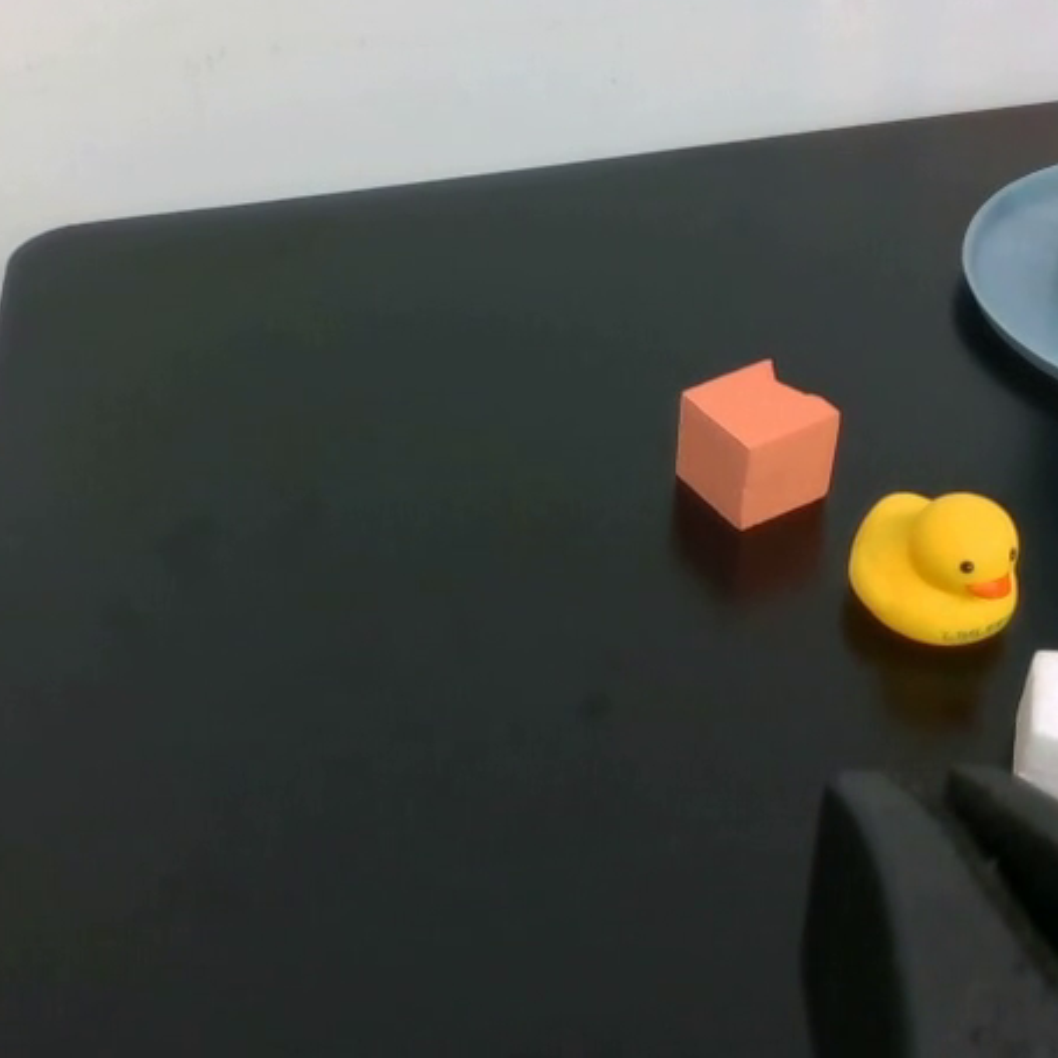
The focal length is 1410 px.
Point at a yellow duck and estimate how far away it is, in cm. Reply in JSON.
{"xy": [928, 558], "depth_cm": 42.5}
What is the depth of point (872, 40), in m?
0.679
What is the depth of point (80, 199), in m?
0.690
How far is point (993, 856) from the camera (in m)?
0.100
